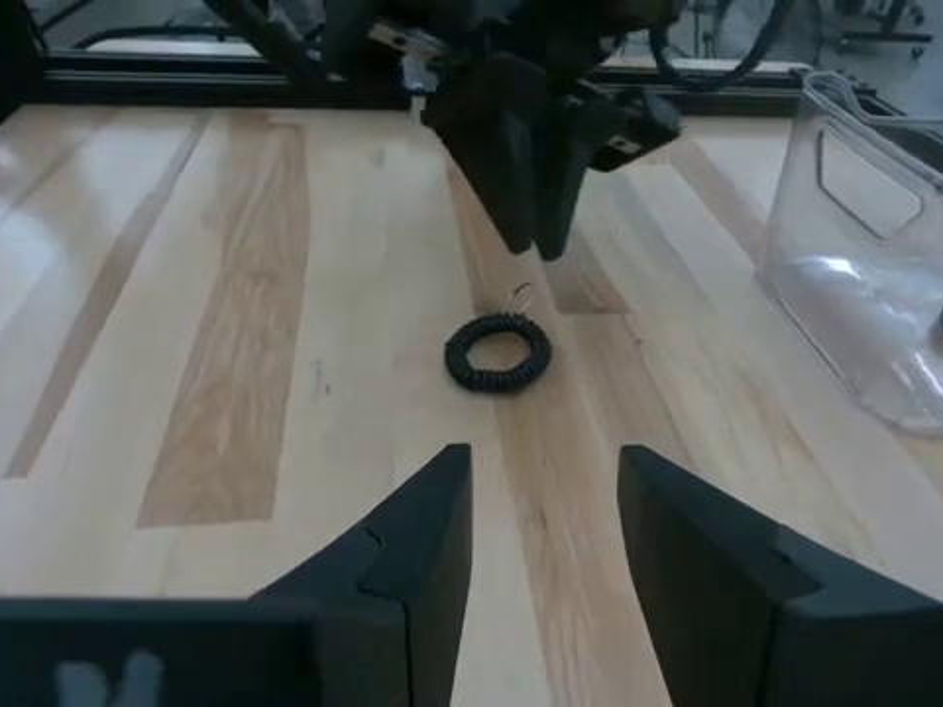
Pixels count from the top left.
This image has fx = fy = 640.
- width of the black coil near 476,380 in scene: 4.8 cm
